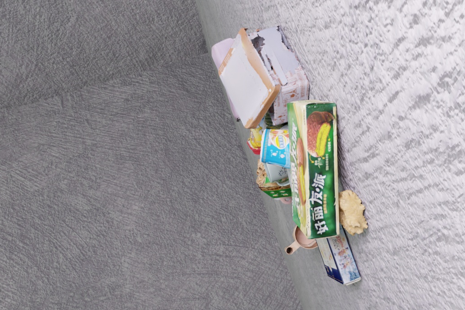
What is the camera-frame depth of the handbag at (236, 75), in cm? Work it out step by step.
Edge pixels: (225, 39), (256, 116)
Physical size across the view ≈ 21.2 cm
Apparent size = √((256 - 225)² + (116 - 39)²) = 83 px
Focal length ≈ 420 px
Depth = focal length × physical size / apparent size = 420 × 21.2 / 83 = 107.3 cm
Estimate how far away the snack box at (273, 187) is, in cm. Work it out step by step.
Edge pixels: (256, 173), (291, 195)
Physical size across the view ≈ 12.2 cm
Apparent size = √((291 - 256)² + (195 - 173)²) = 41 px
Depth = focal length × physical size / apparent size = 420 × 12.2 / 41 = 125.0 cm
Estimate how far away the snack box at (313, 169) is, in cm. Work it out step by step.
Edge pixels: (312, 100), (315, 238)
Physical size across the view ≈ 25.2 cm
Apparent size = √((315 - 312)² + (238 - 100)²) = 138 px
Depth = focal length × physical size / apparent size = 420 × 25.2 / 138 = 76.7 cm
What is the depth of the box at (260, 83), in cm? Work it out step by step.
Edge pixels: (243, 28), (279, 124)
Physical size across the view ≈ 21.5 cm
Apparent size = √((279 - 243)² + (124 - 28)²) = 103 px
Depth = focal length × physical size / apparent size = 420 × 21.5 / 103 = 87.7 cm
